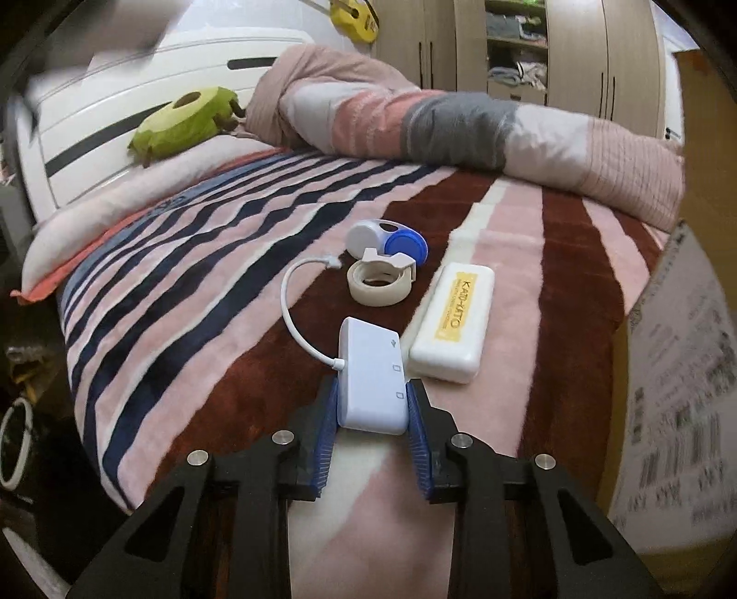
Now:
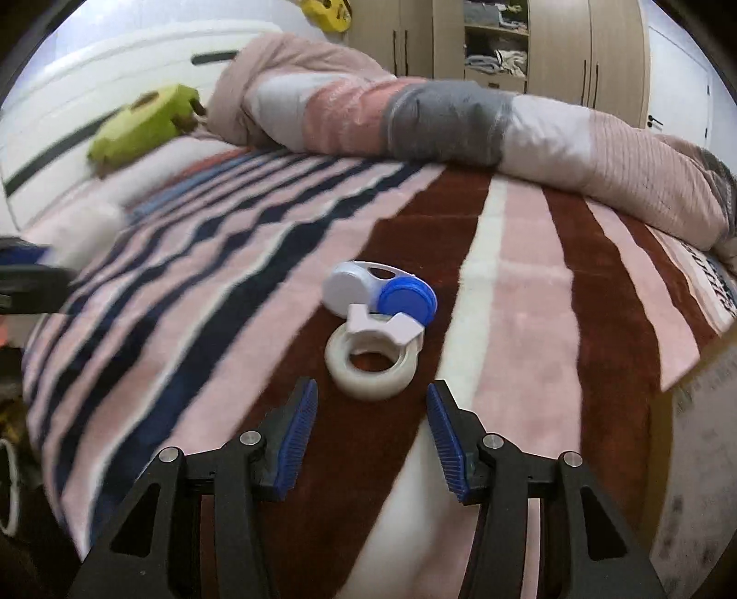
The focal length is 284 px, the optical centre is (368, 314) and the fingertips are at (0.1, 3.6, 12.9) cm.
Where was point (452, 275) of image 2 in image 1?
[444, 237]
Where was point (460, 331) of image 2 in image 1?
[445, 272]
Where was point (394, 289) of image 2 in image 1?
[396, 236]
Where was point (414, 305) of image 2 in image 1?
[410, 247]
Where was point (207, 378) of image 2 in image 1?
[255, 296]
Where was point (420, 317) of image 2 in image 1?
[414, 255]
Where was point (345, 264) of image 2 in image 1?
[363, 221]
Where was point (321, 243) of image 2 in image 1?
[347, 216]
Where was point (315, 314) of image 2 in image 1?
[340, 257]
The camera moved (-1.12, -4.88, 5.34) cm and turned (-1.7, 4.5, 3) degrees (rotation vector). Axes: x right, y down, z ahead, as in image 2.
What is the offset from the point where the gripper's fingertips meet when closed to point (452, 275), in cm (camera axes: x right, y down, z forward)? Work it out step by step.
Match in image 1: (444, 237)
Lens distortion: too large to triangulate
Estimated depth ≈ 17.6 cm
Right of the camera ≈ 5.4 cm
Down from the camera ≈ -2.5 cm
Offset = (right, down, depth) - fingertips = (5.4, -2.5, 17.6) - (0.1, 3.6, 12.9) = (5.3, -6.1, 4.7) cm
Between the fingers? no
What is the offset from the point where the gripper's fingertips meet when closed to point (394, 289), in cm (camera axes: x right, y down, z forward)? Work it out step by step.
Match in image 1: (396, 236)
Lens distortion: small
Without the rotation = (396, 236) rotated by (1.7, -4.5, -3) degrees = (369, 226)
Disparity in y = 226 - 289 = -63 px
Pixels from centre = 226 - 314 = -88 px
Depth = (focal length * move down - pixels from centre * move ahead) / disparity = (284 * (-4.88) - (-88) * 5.34) / (-63) = (-1385.92 - (-469.92)) / (-63) = -916 / (-63) = 14.5 cm
Right of the camera = (x - centre x) * depth / focal length = (394 - 368) * 14.5 / 284 = 1.3 cm
Down from the camera = (y - centre y) * depth / focal length = (289 - 314) * 14.5 / 284 = -1.3 cm
Offset = (right, down, depth) - fingertips = (1.3, -1.3, 14.5) - (0.1, 3.6, 12.9) = (1.2, -4.9, 1.6) cm
Between the fingers? no
